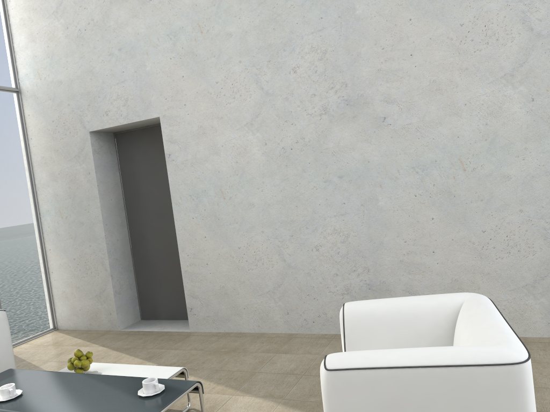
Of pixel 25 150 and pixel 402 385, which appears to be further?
pixel 25 150

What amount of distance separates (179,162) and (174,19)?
1307 millimetres

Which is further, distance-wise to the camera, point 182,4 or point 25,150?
point 25,150

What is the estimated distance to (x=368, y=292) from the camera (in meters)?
3.89

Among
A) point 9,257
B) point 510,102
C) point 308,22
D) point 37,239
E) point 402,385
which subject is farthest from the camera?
point 37,239

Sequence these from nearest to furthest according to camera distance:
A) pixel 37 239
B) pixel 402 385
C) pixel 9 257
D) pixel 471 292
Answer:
pixel 402 385 → pixel 471 292 → pixel 9 257 → pixel 37 239

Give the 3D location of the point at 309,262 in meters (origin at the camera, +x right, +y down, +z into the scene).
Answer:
(0.30, 0.48, 4.07)

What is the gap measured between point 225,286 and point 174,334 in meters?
0.74

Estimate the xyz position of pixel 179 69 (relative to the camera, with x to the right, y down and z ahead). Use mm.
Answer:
(-879, -1260, 4391)

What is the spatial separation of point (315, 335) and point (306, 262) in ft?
2.07

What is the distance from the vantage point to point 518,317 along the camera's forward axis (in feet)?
11.3

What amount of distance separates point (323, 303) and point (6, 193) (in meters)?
3.51

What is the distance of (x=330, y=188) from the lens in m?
3.93

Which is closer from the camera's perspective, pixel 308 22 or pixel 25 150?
pixel 308 22

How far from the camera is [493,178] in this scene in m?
3.43

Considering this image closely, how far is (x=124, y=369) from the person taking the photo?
3.06 metres

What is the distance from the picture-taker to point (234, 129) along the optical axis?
4227 millimetres

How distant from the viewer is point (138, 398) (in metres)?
2.32

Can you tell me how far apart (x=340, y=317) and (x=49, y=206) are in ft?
13.3

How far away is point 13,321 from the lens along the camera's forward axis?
16.2ft

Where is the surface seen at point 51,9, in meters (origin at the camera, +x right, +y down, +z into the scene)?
(-2.31, -2.04, 4.94)

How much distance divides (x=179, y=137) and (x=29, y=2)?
7.73ft

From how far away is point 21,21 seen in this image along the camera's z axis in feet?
16.8
